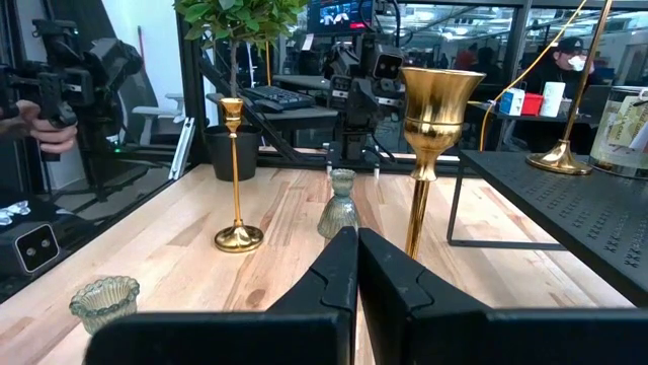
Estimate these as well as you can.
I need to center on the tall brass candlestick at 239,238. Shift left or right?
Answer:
Left.
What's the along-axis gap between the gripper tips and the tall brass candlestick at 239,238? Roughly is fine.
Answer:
0.30 metres.
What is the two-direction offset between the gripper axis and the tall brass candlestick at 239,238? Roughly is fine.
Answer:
0.14 metres left / 0.17 metres down.
